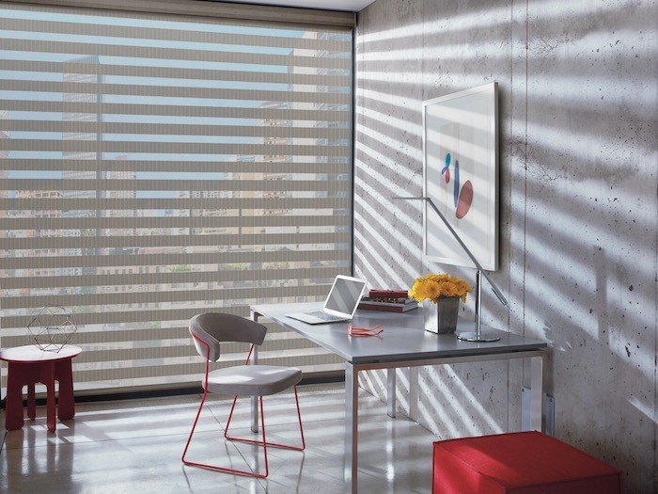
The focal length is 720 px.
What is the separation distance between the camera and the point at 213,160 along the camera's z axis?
200 inches

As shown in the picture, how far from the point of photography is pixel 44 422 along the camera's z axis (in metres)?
4.43

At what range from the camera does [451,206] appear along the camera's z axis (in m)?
3.94

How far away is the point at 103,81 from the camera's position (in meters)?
4.86

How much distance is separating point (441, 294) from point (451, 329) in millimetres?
179

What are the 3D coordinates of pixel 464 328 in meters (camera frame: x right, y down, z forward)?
(0.66, 0.40, 3.48)

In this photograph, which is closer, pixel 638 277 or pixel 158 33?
pixel 638 277

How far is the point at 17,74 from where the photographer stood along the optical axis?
15.4 feet

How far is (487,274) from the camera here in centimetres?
359

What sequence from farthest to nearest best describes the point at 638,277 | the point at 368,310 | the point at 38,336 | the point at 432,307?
the point at 38,336
the point at 368,310
the point at 432,307
the point at 638,277

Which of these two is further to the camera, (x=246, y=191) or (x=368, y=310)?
(x=246, y=191)

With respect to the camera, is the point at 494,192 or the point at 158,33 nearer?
the point at 494,192

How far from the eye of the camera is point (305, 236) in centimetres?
533

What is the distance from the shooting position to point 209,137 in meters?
5.06

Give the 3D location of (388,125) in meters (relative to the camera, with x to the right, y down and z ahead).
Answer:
(0.40, -0.82, 4.82)

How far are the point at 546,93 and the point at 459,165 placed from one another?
0.79 m

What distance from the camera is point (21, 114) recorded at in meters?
4.71

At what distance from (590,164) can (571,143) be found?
15cm

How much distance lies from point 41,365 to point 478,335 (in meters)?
2.63

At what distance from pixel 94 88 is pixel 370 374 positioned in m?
2.75

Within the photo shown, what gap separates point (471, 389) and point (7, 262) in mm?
3089

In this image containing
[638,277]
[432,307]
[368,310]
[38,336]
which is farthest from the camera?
[38,336]

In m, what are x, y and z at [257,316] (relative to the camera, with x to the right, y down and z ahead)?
(-0.42, 0.41, 4.21)
